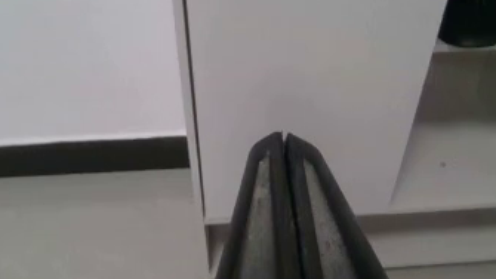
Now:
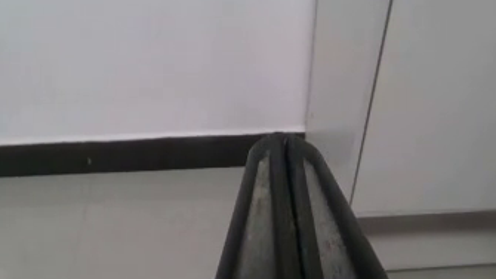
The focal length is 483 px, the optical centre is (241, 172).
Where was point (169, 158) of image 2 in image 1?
[61, 163]
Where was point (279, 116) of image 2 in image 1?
[162, 121]
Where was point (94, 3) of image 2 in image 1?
out of view
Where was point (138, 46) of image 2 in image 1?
[11, 52]
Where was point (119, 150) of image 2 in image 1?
[8, 156]
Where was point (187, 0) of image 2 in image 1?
[53, 5]
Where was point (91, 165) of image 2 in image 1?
out of view
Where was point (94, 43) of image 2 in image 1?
out of view
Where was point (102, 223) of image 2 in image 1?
out of view
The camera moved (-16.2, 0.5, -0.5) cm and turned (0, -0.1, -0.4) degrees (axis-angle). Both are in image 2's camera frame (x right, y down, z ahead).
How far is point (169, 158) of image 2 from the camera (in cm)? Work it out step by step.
Same point in image 1: (61, 163)
Lens distortion: small
Corrected for the turn = (61, 163) rotated by (0, 0.1, 0.4) degrees = (62, 162)
Parallax in x = 62 - 169 = -107 px
Pixels from centre = 62 - 241 = -179 px
Depth = (focal length * move right - pixels from centre * move ahead) / parallax = (483 * (-16.2) - (-179) * (-0.5)) / (-107) = (-7824.6 - 89.5) / (-107) = -7914.1 / (-107) = 74.0 cm
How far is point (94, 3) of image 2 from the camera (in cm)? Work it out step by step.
Same point in image 1: out of view, so can't triangulate
Depth by eye ~ 59.0 cm
